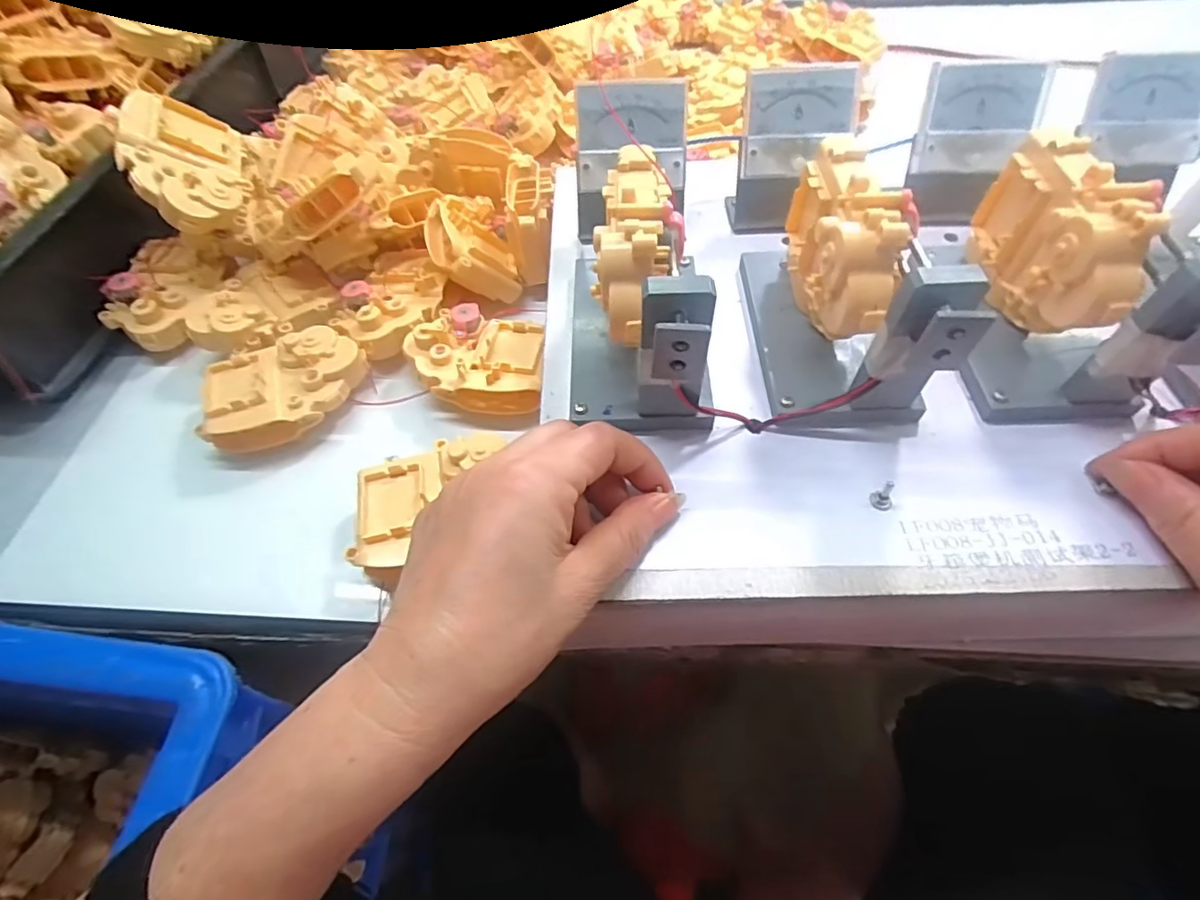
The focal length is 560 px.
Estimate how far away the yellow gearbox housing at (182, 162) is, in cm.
37.9
